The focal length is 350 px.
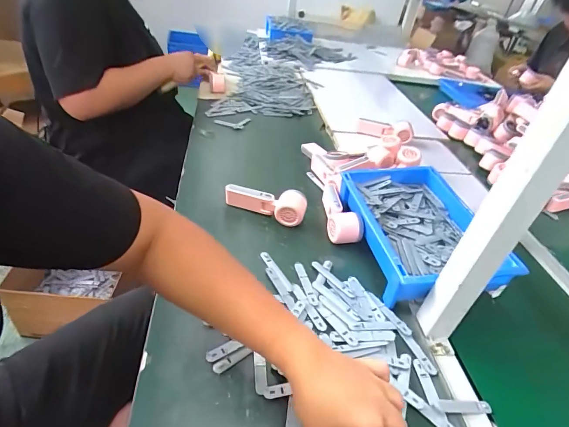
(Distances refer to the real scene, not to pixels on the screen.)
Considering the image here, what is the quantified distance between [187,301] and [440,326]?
0.37m

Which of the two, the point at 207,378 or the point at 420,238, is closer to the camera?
the point at 207,378

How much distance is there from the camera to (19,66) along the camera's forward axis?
1887 mm

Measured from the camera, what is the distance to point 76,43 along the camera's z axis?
1017 mm

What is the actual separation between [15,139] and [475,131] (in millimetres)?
1222

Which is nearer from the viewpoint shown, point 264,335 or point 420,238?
point 264,335

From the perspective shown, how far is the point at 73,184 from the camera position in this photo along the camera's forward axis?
0.992 ft

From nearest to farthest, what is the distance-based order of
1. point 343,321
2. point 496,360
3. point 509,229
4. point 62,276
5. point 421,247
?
point 509,229, point 343,321, point 421,247, point 496,360, point 62,276

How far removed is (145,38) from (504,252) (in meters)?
1.19

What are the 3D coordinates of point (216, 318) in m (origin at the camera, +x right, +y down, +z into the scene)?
(-0.075, 0.115, 0.379)

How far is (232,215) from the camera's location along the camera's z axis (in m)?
0.74

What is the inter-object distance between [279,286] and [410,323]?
21.4 cm

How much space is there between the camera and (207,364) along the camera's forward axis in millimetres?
454

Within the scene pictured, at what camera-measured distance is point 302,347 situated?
0.35 meters

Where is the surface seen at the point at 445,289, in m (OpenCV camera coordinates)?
(0.225, 0.106, 0.485)

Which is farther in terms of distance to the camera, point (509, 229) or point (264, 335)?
point (509, 229)

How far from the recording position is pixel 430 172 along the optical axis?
0.77 meters

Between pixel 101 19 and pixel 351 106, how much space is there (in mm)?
989

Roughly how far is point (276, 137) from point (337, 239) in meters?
0.54

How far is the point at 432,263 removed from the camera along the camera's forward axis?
22.94 inches

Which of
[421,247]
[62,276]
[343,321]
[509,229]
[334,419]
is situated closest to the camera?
[334,419]

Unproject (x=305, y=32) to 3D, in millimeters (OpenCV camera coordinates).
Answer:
(104, -906, 1737)

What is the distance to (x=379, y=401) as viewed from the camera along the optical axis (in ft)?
1.20
